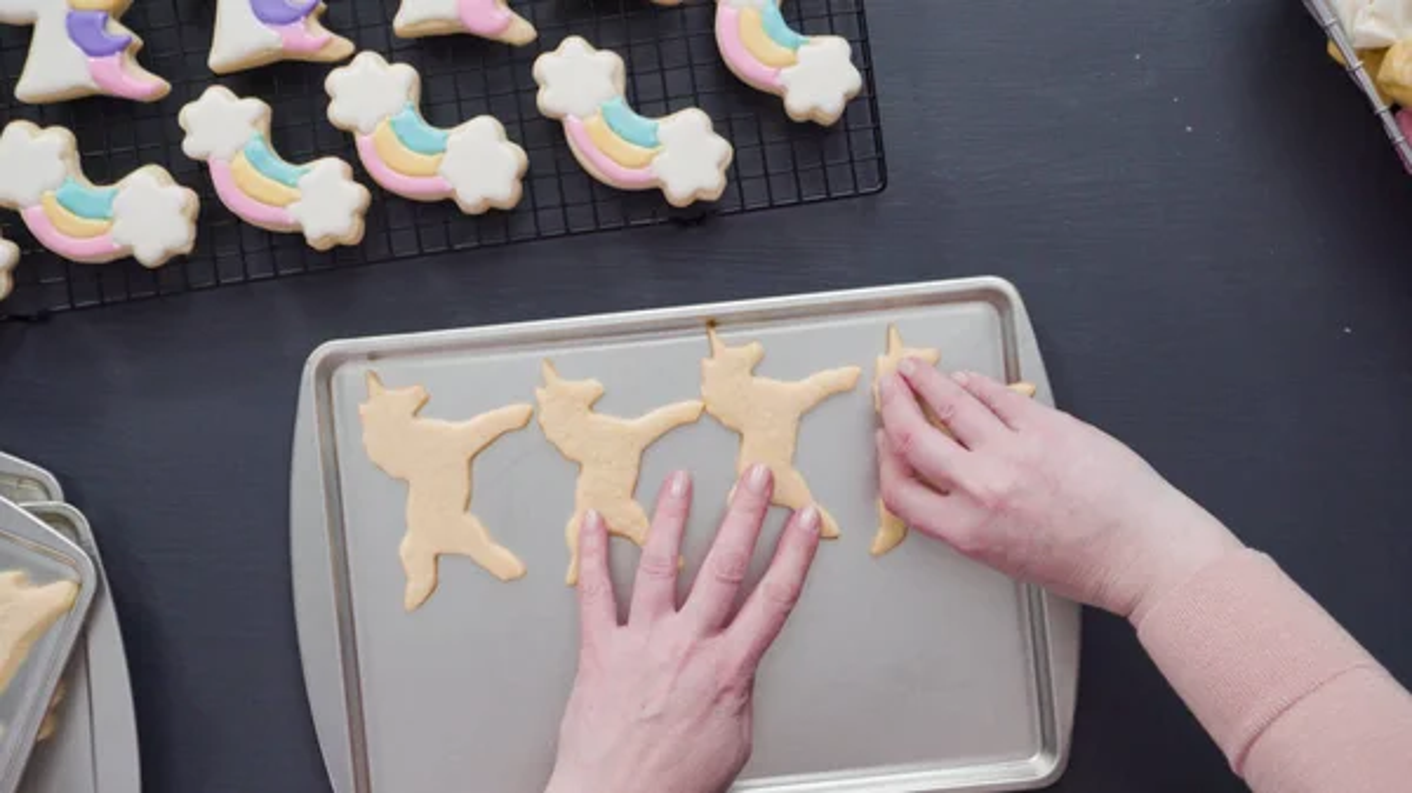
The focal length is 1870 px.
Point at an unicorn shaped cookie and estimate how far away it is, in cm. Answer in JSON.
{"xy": [436, 481], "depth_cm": 90.7}
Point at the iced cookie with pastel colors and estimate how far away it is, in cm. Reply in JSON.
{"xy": [420, 142], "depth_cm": 90.6}
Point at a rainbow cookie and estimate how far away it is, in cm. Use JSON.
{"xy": [627, 130], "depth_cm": 90.2}
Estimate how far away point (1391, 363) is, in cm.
92.5
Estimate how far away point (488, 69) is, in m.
0.932
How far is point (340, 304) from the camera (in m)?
0.934
